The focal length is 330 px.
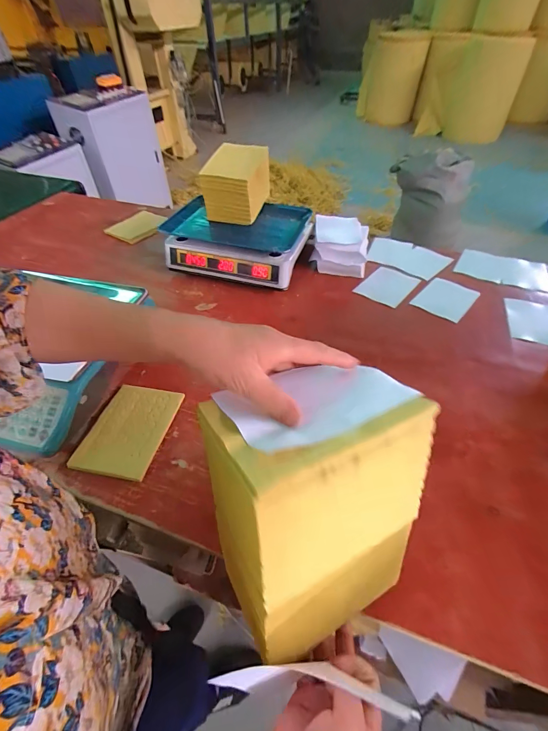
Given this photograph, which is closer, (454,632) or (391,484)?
(391,484)

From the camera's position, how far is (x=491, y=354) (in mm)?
635

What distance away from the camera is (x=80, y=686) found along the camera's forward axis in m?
0.206

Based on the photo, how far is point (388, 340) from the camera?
26.16 inches

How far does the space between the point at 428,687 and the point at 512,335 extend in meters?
0.663

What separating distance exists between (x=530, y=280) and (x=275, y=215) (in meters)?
0.662

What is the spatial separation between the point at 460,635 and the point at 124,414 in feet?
1.722

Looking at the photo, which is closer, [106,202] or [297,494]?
[297,494]

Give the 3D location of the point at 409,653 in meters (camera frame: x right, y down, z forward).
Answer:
(0.250, 0.530, 0.604)

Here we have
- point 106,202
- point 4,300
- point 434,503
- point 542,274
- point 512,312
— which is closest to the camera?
point 4,300

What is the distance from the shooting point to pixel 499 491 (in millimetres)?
448

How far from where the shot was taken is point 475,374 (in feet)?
1.939

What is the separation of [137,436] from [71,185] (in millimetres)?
1189

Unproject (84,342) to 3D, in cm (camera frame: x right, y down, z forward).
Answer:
(-16.9, -2.0, 29.2)

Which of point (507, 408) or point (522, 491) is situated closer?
point (522, 491)

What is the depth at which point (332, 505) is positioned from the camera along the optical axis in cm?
23.3

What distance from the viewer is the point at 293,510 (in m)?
0.217

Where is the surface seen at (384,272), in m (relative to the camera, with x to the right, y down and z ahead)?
(0.285, -0.240, 0.844)

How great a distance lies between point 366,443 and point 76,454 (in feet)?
1.462

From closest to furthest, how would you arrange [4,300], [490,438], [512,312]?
[4,300]
[490,438]
[512,312]

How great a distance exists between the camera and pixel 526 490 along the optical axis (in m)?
0.450

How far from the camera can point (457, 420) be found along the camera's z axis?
0.515 metres

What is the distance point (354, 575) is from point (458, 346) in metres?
0.501
